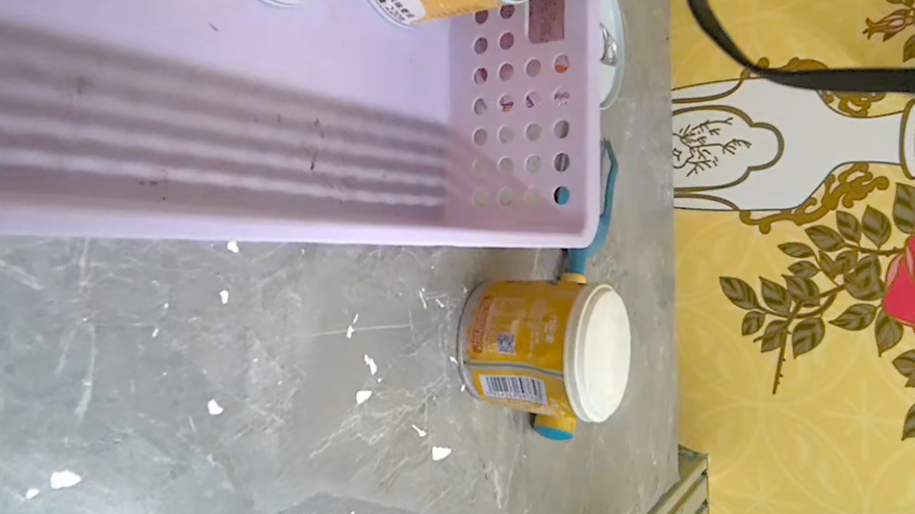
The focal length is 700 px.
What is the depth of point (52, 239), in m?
0.210
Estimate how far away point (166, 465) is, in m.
0.240
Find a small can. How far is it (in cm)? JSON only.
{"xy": [542, 335], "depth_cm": 35.1}
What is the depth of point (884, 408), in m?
0.655
